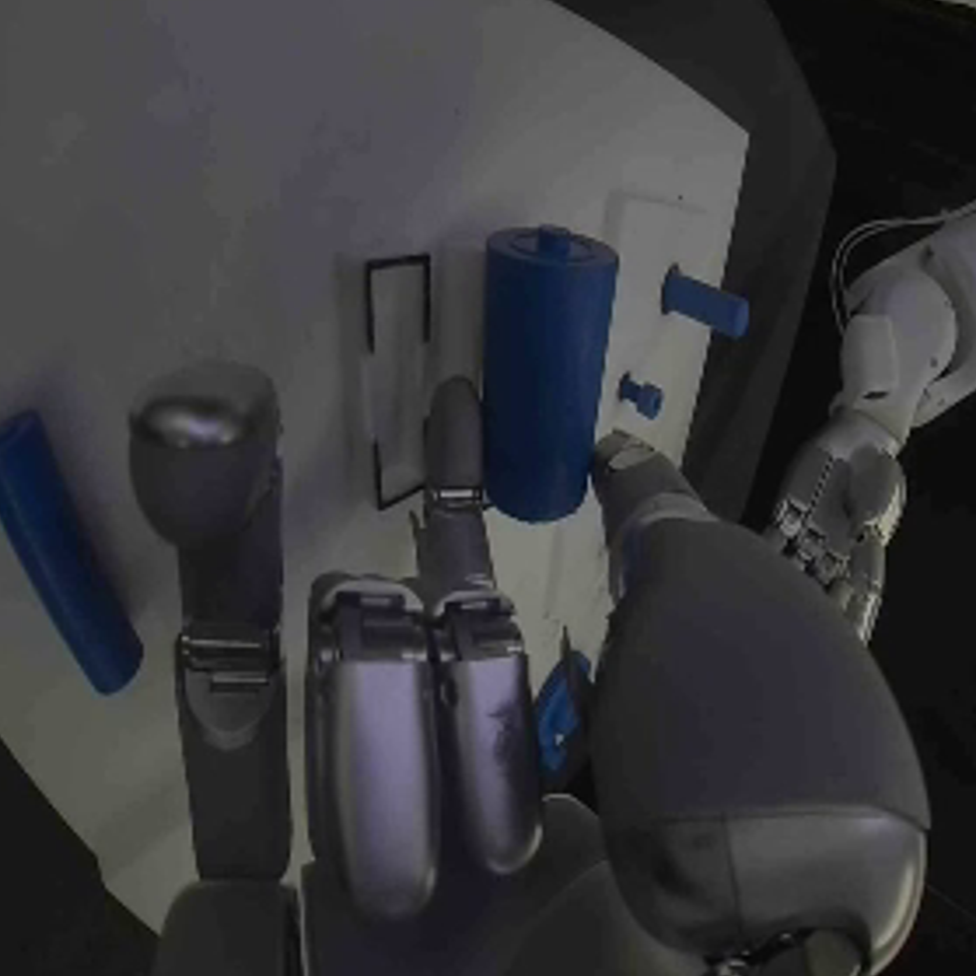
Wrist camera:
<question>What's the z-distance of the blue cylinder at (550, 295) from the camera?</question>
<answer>Around 109 mm.</answer>
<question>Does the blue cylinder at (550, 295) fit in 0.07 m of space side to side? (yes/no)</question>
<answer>yes</answer>
